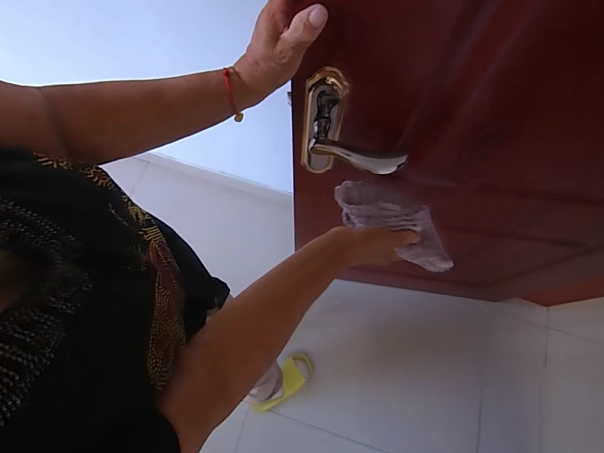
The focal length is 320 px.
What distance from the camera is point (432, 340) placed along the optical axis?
1.244m

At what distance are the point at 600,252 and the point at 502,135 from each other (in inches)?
20.78

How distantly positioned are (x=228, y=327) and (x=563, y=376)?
1538 mm

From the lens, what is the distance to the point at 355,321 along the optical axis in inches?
50.36

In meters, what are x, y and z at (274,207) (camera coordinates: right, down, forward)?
(-0.127, -0.088, 1.475)

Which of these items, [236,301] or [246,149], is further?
[246,149]

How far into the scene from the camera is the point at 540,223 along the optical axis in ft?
2.108

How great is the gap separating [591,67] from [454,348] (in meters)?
1.144

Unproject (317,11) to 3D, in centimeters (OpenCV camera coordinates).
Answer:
(1.4, -18.8, 28.5)

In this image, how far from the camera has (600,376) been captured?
54.02 inches

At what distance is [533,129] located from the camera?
397 millimetres

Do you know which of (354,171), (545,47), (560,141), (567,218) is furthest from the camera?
(567,218)

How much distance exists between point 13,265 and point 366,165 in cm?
34.8

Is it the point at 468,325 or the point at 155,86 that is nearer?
the point at 155,86

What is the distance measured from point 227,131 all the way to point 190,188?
1.514 feet

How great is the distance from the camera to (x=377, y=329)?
4.164 feet

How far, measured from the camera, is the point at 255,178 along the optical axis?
1.395 m

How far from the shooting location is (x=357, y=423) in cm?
116.5

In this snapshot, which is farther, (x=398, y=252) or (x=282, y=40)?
(x=398, y=252)

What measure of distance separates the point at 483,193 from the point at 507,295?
92.3 cm

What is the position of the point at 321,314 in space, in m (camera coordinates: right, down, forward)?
(0.077, 0.347, 1.289)

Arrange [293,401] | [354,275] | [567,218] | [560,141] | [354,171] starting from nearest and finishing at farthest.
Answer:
[560,141] → [354,171] → [567,218] → [293,401] → [354,275]

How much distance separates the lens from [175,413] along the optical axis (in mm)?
261
